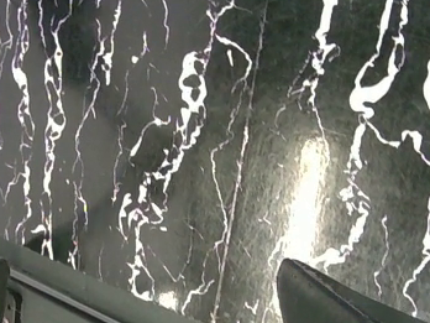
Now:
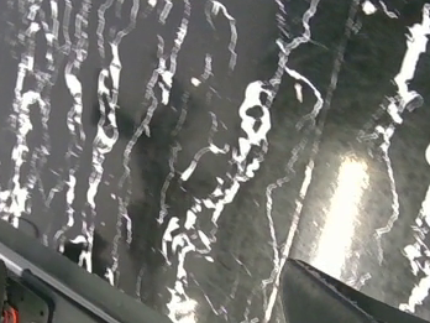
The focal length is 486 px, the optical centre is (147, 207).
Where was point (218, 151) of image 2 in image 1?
[161, 124]
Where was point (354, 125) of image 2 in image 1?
[282, 82]
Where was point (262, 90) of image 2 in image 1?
[196, 60]
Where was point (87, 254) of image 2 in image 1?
[47, 242]
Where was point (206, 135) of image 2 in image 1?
[150, 109]
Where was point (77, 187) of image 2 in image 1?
[32, 177]
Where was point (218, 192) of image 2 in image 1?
[165, 163]
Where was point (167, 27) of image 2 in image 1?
[103, 10]
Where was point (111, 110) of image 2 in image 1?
[58, 98]
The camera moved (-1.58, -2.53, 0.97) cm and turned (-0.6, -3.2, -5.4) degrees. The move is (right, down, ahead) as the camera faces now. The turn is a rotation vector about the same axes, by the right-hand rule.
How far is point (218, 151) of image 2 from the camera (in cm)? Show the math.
Same point in image 1: (161, 124)
Lens distortion: small
Corrected for the turn = (161, 124) rotated by (0.6, 3.2, 5.4) degrees = (196, 121)
Disparity in y = 121 - 151 = -30 px
Pixels from centre = 121 - 207 = -86 px
Depth = (focal length · move down - pixels from centre · move ahead) / disparity = (486 · (-2.53) - (-86) · 0.97) / (-30) = (-1229.58 - (-83.42)) / (-30) = -1146.16 / (-30) = 38.2 cm
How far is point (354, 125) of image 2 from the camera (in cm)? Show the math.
Same point in image 1: (282, 82)
Lens distortion: small
Corrected for the turn = (282, 82) rotated by (0.6, 3.2, 5.4) degrees = (324, 89)
Disparity in y = 89 - 125 = -36 px
Pixels from centre = 89 - 207 = -118 px
Depth = (focal length · move down - pixels from centre · move ahead) / disparity = (486 · (-2.53) - (-118) · 0.97) / (-36) = (-1229.58 - (-114.46)) / (-36) = -1115.12 / (-36) = 31.0 cm
